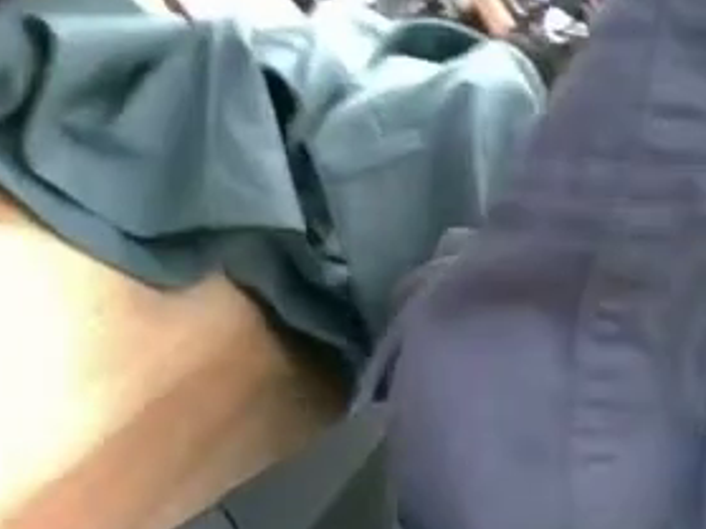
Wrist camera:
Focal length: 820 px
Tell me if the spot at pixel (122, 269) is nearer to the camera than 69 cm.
yes
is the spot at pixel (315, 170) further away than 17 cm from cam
yes
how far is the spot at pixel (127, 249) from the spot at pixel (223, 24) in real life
10.6 cm
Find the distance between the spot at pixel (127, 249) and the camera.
33.9 cm
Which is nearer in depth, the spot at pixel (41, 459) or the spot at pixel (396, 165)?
the spot at pixel (41, 459)
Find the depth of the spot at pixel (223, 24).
36.6 cm
